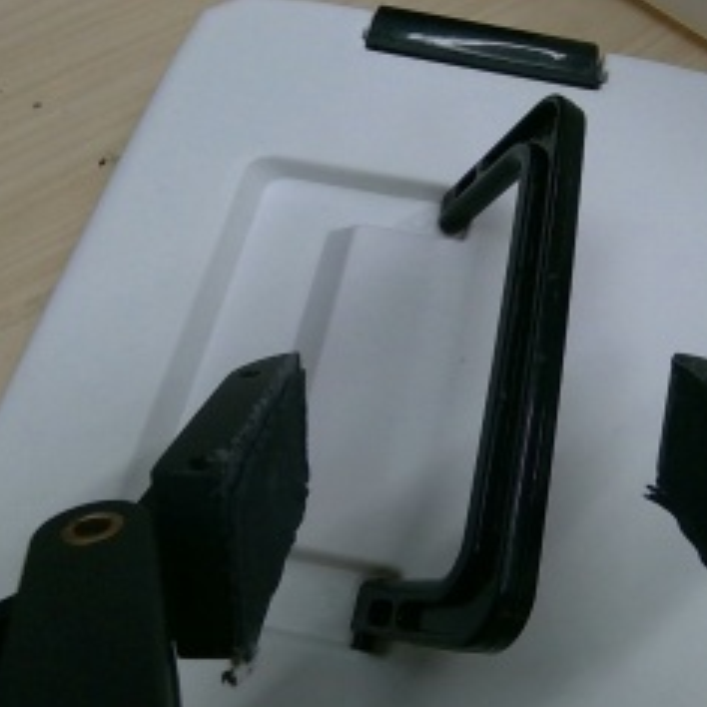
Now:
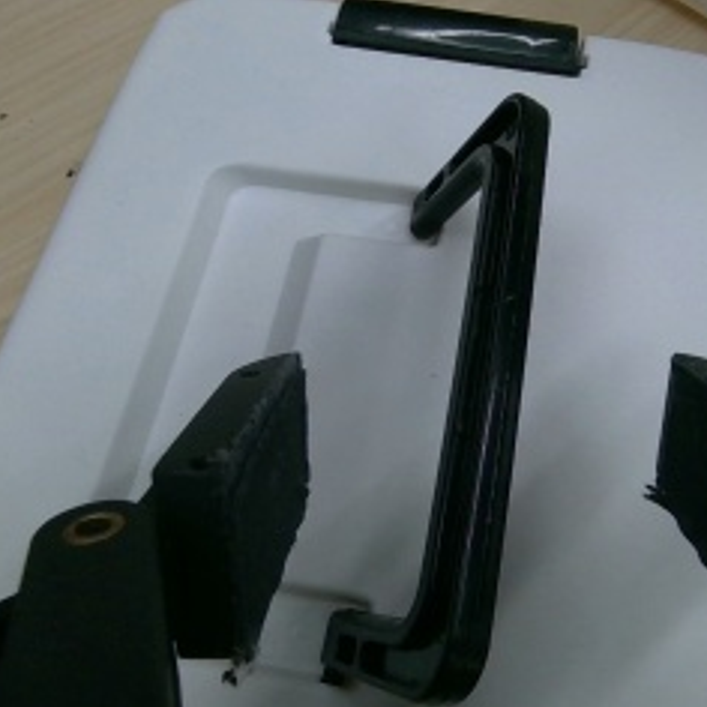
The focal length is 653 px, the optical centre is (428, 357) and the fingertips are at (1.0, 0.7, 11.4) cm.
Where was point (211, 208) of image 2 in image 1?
[246, 197]
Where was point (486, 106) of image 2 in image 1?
[518, 109]
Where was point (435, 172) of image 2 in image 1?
[466, 170]
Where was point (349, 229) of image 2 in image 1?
[380, 222]
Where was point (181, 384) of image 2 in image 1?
[214, 366]
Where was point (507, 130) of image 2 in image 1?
[543, 128]
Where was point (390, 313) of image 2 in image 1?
[421, 301]
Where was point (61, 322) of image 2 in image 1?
[99, 300]
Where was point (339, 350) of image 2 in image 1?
[372, 335]
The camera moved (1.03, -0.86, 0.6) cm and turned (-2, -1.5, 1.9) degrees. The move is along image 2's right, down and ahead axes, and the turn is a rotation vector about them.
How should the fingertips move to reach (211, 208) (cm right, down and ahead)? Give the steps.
Same point in image 1: (246, 197)
Lens distortion: small
Without the rotation = (246, 197) rotated by (2, 1.5, -1.9) degrees = (257, 180)
Disparity in x = 257 - 211 = 46 px
Pixels from centre = 257 - 428 = -171 px
Depth = (focal length · move right - pixels from centre · move ahead) / disparity = (653 · 1.03 - (-171) · 0.6) / 46 = (672.59 - (-102.6)) / 46 = 775.19 / 46 = 16.9 cm
Right of the camera = (x - centre x) · depth / focal length = (211 - 428) · 16.9 / 653 = -5.6 cm
Down from the camera = (y - centre y) · depth / focal length = (208 - 357) · 16.9 / 653 = -3.9 cm
From the fingertips = (right, down, depth) - fingertips = (-5.6, -3.9, 16.9) - (1.0, 0.7, 11.4) = (-6.6, -4.6, 5.5) cm
Between the fingers? no
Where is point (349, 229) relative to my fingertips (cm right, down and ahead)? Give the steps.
Same point in image 1: (380, 222)
Lens distortion: small
Without the rotation = (380, 222) rotated by (2, 1.5, -1.9) degrees = (392, 200)
Disparity in x = 392 - 349 = 43 px
Pixels from centre = 392 - 428 = -36 px
Depth = (focal length · move right - pixels from centre · move ahead) / disparity = (653 · 1.03 - (-36) · 0.6) / 43 = (672.59 - (-21.6)) / 43 = 694.19 / 43 = 16.1 cm
Right of the camera = (x - centre x) · depth / focal length = (349 - 428) · 16.1 / 653 = -1.9 cm
Down from the camera = (y - centre y) · depth / focal length = (229 - 357) · 16.1 / 653 = -3.2 cm
From the fingertips = (right, down, depth) - fingertips = (-1.9, -3.2, 16.1) - (1.0, 0.7, 11.4) = (-2.9, -3.9, 4.7) cm
Between the fingers? no
